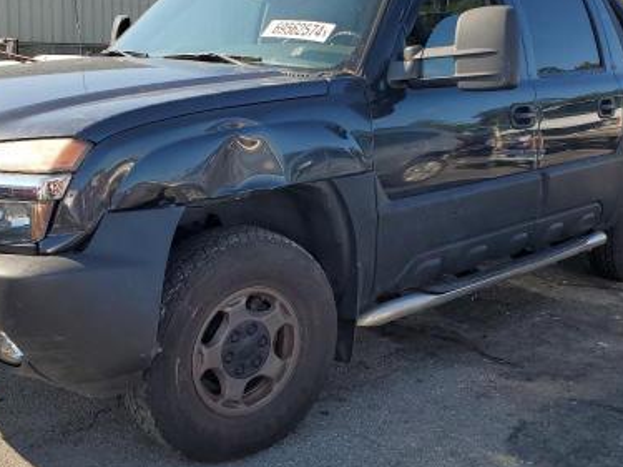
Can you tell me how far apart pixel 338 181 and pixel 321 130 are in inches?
8.4

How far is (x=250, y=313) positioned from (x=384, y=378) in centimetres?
111

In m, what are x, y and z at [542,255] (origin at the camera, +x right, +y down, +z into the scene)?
(1.18, 0.11, 4.25)

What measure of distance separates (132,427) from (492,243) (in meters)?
1.86

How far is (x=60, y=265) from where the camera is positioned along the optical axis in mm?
2317

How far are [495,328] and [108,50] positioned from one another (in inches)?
99.6

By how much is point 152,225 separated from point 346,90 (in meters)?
1.01

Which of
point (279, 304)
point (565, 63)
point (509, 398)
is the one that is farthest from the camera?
point (565, 63)

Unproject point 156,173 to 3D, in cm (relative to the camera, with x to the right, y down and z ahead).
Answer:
(-47, -18, 247)

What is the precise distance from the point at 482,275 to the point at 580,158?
3.44ft

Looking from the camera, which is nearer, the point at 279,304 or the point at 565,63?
the point at 279,304

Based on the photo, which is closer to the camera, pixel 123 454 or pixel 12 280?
pixel 12 280

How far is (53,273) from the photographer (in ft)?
7.54

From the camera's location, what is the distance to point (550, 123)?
4.10m

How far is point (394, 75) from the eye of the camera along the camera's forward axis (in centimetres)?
322

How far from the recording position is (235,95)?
277cm

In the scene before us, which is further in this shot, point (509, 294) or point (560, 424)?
point (509, 294)

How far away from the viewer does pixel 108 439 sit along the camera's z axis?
3094 millimetres

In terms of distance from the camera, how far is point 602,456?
10.4 feet

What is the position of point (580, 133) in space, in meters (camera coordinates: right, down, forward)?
(1.42, -0.53, 4.36)

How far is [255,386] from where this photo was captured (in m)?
3.00

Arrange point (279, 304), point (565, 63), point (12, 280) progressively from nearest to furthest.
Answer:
point (12, 280)
point (279, 304)
point (565, 63)

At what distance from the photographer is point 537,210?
13.6 feet
